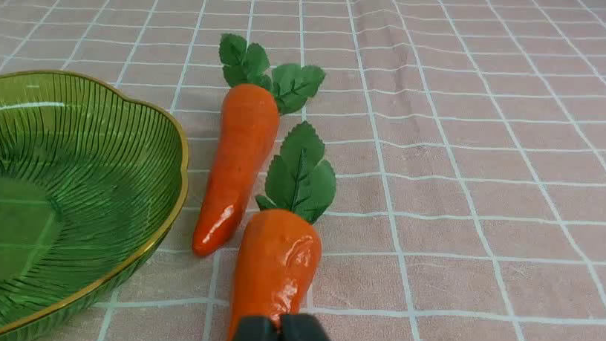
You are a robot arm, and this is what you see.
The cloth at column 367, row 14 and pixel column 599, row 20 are 223 millimeters apart.
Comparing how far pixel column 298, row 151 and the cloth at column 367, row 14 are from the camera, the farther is the cloth at column 367, row 14.
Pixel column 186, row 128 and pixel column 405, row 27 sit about 267 millimeters from each other.
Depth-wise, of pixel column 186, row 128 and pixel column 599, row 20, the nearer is pixel column 186, row 128.
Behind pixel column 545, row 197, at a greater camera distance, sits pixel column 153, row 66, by 123 millimeters.
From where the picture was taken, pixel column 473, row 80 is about 550 millimeters away.
